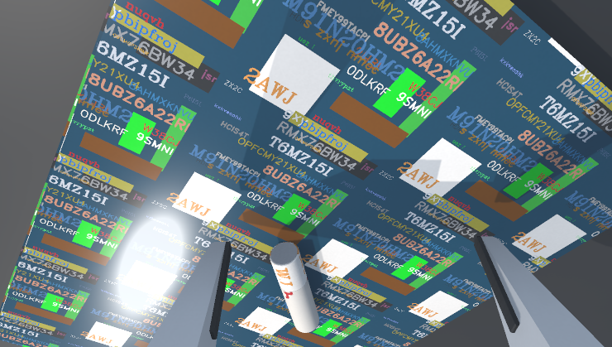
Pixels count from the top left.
3D dist the book @ x=317, y=160 to the battery @ x=294, y=286	50 mm.
the battery @ x=294, y=286 range from camera	146 mm.
the book @ x=317, y=160 depth value	122 mm.
pixel x=475, y=199 range from camera	130 mm.
pixel x=574, y=152 observed depth	118 mm.
pixel x=607, y=45 depth estimate	109 mm.
pixel x=249, y=19/pixel x=491, y=216 closer to camera	Pixel x=249, y=19.
pixel x=195, y=191 depth estimate	132 mm.
